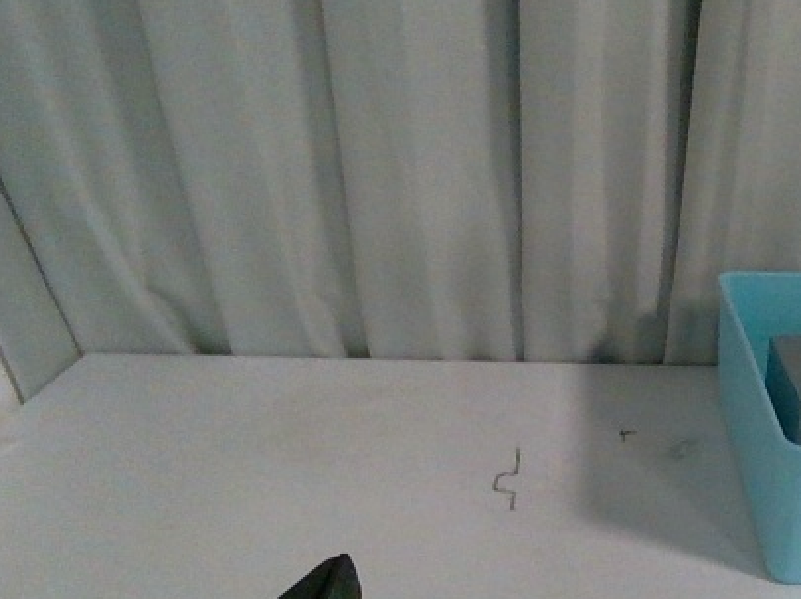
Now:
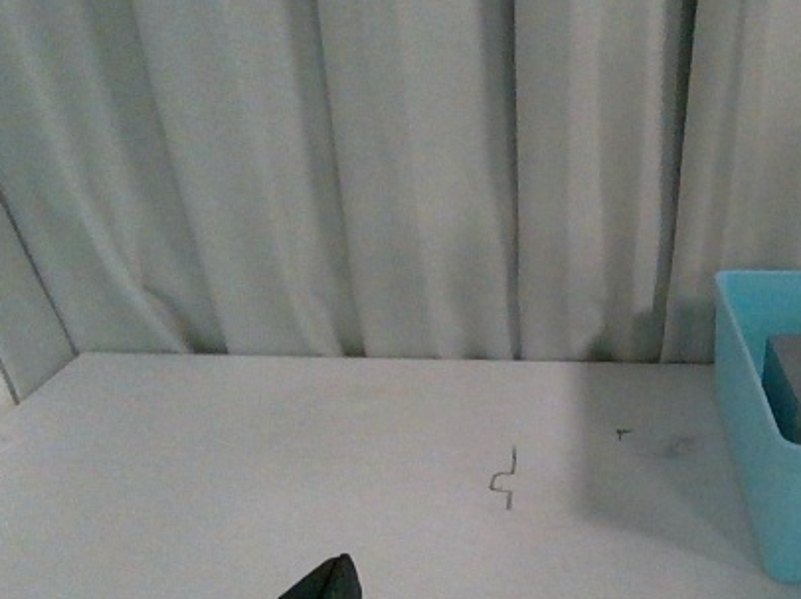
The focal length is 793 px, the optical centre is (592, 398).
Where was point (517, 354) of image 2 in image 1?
[520, 356]
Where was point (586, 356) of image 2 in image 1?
[589, 358]
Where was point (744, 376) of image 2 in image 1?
[748, 378]
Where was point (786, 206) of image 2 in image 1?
[789, 208]
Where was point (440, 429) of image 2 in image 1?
[443, 430]
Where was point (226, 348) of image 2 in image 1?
[230, 349]
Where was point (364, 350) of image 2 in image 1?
[368, 351]
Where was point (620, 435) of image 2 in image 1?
[623, 437]
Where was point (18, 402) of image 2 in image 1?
[23, 402]
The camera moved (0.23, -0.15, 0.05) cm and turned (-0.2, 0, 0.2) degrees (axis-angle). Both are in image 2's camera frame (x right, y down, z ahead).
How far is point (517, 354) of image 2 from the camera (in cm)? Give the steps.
Match in image 1: (520, 356)
Lens distortion: small
With the camera's turn undone = (520, 356) rotated by (0.2, 0, -0.2) degrees = (520, 353)
Disparity in x = 520 - 517 = 3 px, too small to triangulate
Estimated depth: about 67.9 cm
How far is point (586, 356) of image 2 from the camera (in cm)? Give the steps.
Match in image 1: (589, 358)
Lens distortion: small
With the camera's turn undone = (589, 358) rotated by (0.2, 0, -0.2) degrees = (589, 355)
Disparity in x = 589 - 586 = 3 px, too small to triangulate
Estimated depth: about 67.7 cm
